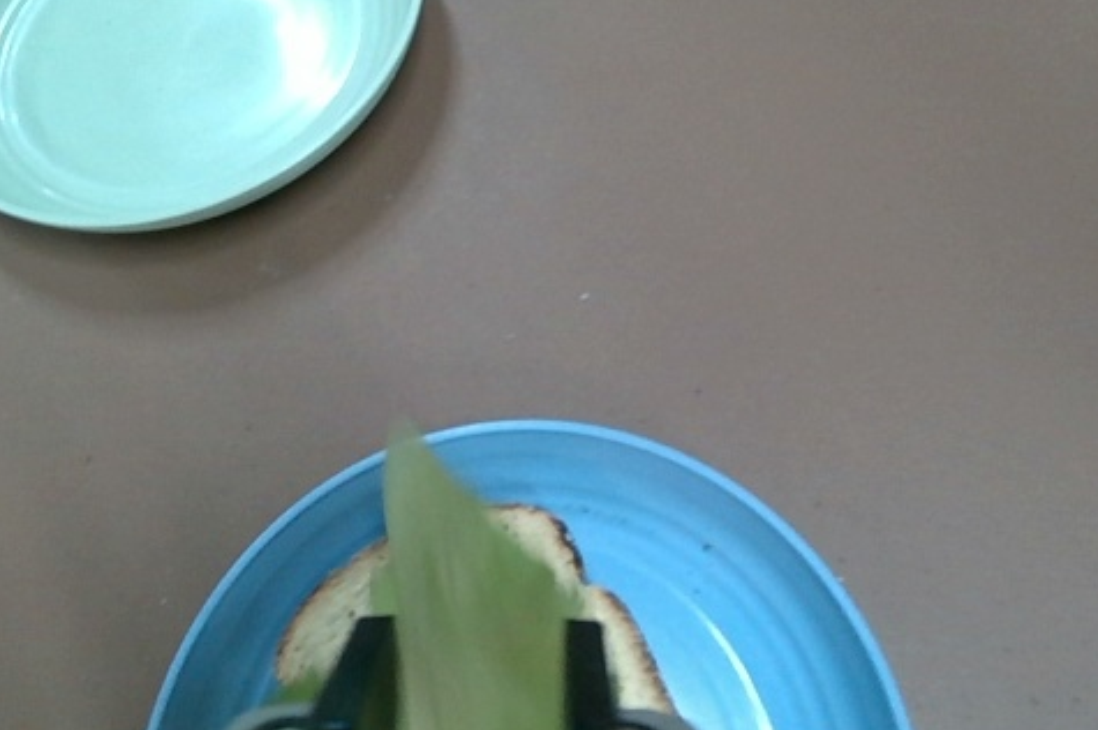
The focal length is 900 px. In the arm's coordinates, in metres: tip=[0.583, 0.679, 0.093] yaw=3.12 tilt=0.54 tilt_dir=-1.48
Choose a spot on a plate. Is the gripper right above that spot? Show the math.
Plate: at (174, 12)
Going straight down, the gripper lands at: (482, 675)
Gap right in the picture ≈ -0.134 m
Gap up in the picture ≈ 0.250 m
Picture right, in the arm's axes = (cos(yaw), sin(yaw)) = (cos(3.12), sin(3.12)) = (-1.000, 0.022)
Picture up, in the arm's axes = (-sin(yaw), cos(yaw)) = (-0.022, -1.000)
Move = gap right × picture right + gap up × picture up = -0.134 × (-1.000, 0.022) + 0.250 × (-0.022, -1.000) = (0.129, -0.253) m
Target = tip + move = (0.583, 0.679) + (0.129, -0.253) = (0.712, 0.426) m
Length of the move = √(0.129² + (-0.253)²) = 0.284 m
Lined up (within 0.02 m)? 0.284 ≥ 0.02, so no
